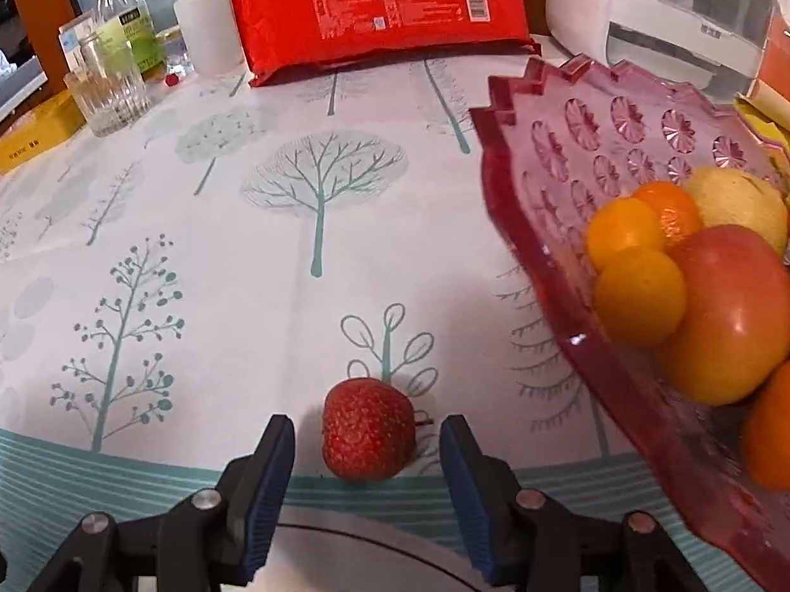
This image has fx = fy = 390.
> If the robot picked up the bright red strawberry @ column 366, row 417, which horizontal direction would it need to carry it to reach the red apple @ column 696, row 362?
Right.
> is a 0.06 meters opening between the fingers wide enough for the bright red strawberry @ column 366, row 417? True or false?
True.
